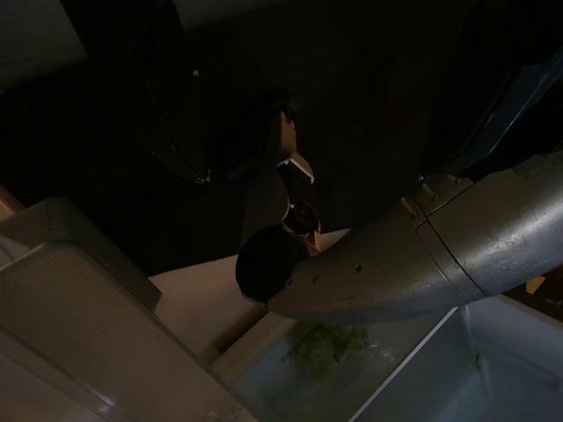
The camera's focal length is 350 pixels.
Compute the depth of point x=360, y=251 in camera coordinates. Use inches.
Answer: Roughly 10.8 inches.
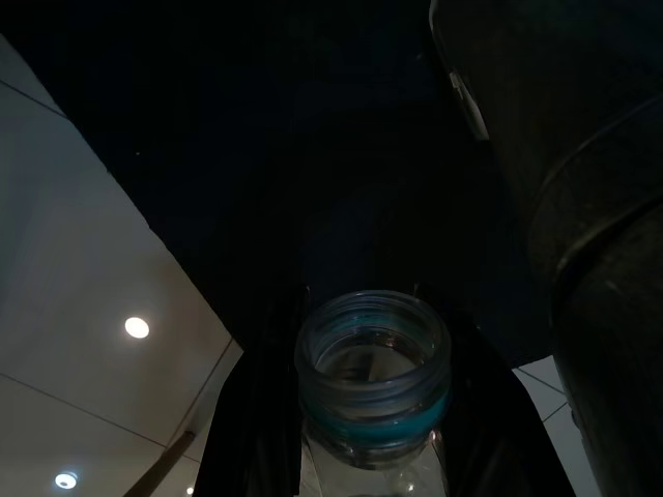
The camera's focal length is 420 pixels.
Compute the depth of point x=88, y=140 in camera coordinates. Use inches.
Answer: Roughly 20.1 inches.
